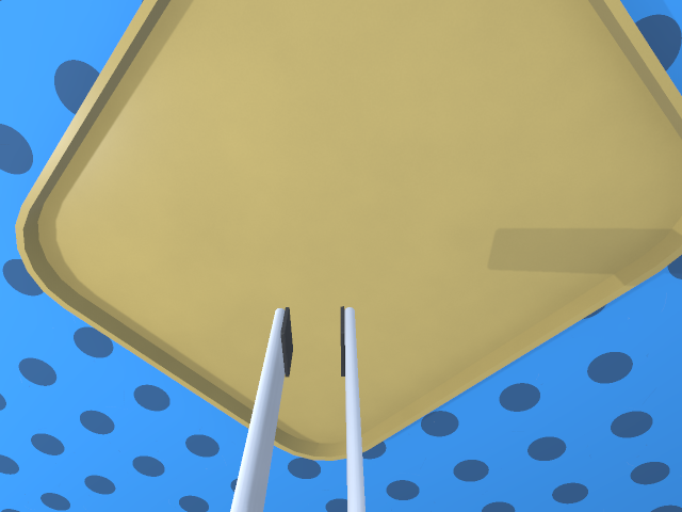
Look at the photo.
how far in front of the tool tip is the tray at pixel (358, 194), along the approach Estimated 65 millimetres.
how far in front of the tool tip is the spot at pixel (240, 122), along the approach Estimated 70 millimetres.
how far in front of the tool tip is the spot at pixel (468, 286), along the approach Estimated 60 millimetres.
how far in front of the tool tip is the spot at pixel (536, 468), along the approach Estimated 55 millimetres.
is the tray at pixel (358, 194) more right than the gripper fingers Yes.
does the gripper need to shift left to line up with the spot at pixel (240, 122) Yes.
